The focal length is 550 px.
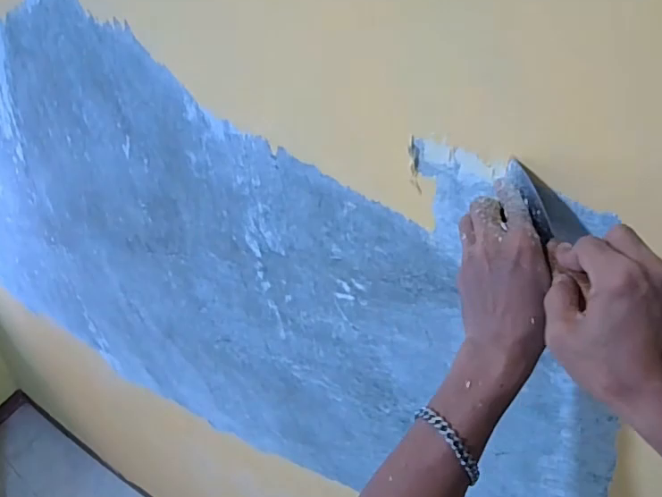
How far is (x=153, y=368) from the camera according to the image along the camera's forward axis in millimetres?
1191

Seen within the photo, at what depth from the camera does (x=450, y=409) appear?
0.35 m

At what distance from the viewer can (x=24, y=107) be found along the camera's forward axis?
1027 millimetres

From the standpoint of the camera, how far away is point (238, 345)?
2.898 feet

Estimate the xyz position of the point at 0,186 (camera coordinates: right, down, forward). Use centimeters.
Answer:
(-97.2, -18.7, 137.6)

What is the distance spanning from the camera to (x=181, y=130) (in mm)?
704

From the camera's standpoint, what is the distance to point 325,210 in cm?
60.8

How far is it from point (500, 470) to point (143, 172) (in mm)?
670

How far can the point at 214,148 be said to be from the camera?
2.224 feet

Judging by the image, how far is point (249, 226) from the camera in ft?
2.31

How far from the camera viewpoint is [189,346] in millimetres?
1012

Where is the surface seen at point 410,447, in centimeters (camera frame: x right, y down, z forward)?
(5.0, 13.4, 35.2)

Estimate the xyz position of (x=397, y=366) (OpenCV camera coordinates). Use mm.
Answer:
(81, 146, 671)

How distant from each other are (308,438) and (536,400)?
473 mm
